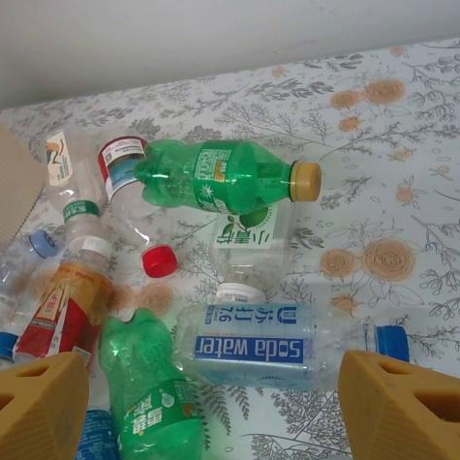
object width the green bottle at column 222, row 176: 5.7 cm.
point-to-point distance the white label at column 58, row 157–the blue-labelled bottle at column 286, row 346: 34.0 cm.
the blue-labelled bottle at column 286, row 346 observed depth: 25.3 cm.
